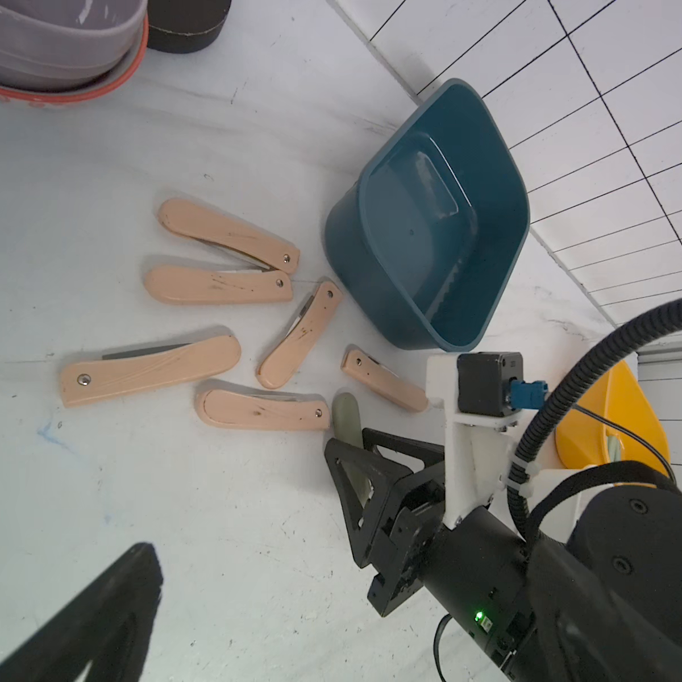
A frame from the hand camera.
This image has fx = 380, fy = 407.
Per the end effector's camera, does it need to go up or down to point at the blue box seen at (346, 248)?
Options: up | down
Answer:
up
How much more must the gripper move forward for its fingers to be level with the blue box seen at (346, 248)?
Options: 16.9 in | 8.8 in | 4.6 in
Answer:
8.8 in
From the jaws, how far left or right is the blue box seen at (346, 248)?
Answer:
0.3 in to the right.
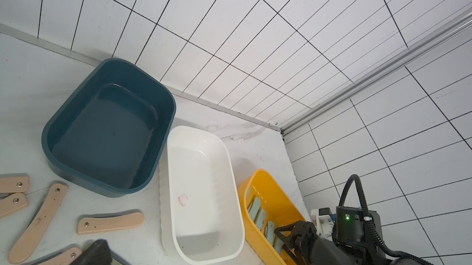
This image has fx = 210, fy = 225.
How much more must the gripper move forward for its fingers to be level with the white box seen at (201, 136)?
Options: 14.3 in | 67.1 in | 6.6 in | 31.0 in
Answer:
14.3 in
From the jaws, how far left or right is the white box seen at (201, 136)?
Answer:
0.4 in to the left.
